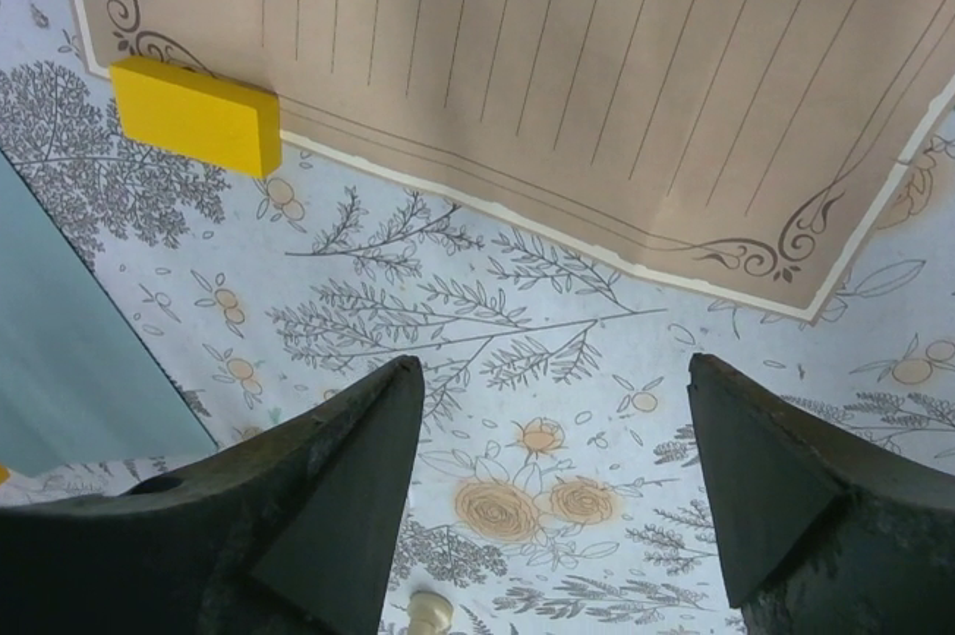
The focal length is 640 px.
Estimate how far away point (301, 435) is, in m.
0.095
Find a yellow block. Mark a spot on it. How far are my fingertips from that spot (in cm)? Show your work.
Where the fingertips would meet: pixel (554, 369), depth ≈ 14.9 cm
Yellow block: pixel (208, 119), depth ≈ 19.6 cm
Ahead = object depth - fingertip depth = 19.6 - 14.9 = 4.7 cm
Right of the fingertips ≈ -10.8 cm
Down from the fingertips ≈ -7.2 cm
Distance = √(ahead² + right² + down²) = √(4.7² + (-10.8)² + (-7.2)²) = 13.8 cm
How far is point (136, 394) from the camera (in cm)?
29.5
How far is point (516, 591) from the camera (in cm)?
31.4
